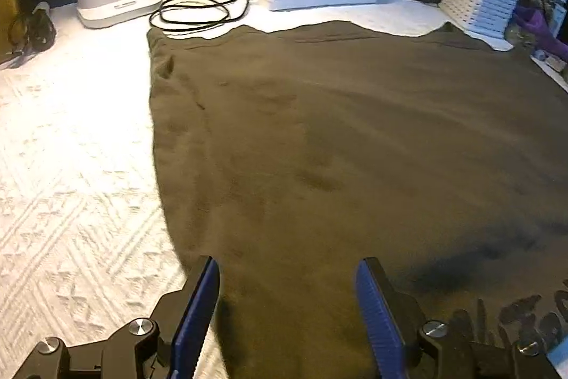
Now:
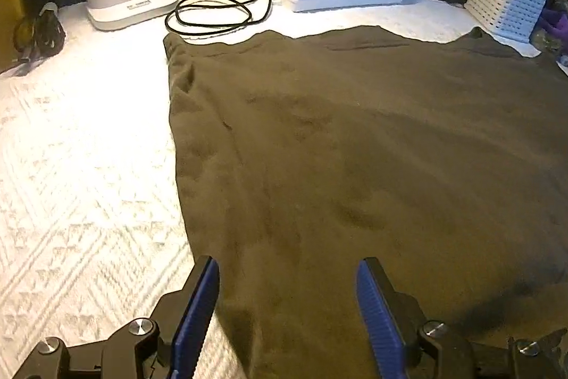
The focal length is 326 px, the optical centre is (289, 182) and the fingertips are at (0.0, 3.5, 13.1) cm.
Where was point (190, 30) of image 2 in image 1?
[171, 26]
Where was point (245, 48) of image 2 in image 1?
[221, 41]
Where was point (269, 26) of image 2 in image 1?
[244, 22]
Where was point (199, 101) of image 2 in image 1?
[177, 86]
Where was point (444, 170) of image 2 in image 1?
[405, 143]
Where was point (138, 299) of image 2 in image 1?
[112, 257]
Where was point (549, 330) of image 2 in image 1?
[521, 295]
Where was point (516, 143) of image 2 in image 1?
[481, 123]
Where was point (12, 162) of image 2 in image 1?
[4, 142]
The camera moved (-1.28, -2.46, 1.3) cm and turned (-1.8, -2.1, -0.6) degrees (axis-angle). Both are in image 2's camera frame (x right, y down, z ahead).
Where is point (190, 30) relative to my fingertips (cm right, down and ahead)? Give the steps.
Match in image 1: (171, 26)
Lens distortion: too large to triangulate
Depth ≈ 28.9 cm
Right of the camera ≈ -9.9 cm
Down from the camera ≈ -15.2 cm
From the fingertips = (right, down, depth) - fingertips = (-9.9, -15.2, 28.9) - (0.0, 3.5, 13.1) = (-9.9, -18.7, 15.8) cm
Between the fingers? no
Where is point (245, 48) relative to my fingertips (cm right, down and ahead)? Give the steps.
Match in image 1: (221, 41)
Lens distortion: too large to triangulate
Depth ≈ 25.9 cm
Right of the camera ≈ -3.7 cm
Down from the camera ≈ -11.4 cm
From the fingertips = (right, down, depth) - fingertips = (-3.7, -11.4, 25.9) - (0.0, 3.5, 13.1) = (-3.7, -14.9, 12.8) cm
Between the fingers? no
